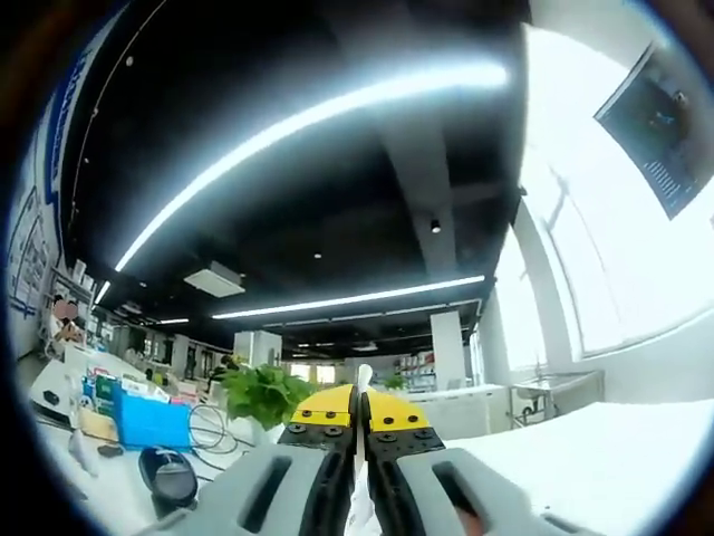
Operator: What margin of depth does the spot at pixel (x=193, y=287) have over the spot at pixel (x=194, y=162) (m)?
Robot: around 2.00 m
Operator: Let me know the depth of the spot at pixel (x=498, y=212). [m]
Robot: around 2.60 m
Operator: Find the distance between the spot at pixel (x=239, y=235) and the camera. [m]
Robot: around 2.75 m
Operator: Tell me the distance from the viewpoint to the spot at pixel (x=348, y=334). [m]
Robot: around 5.06 m
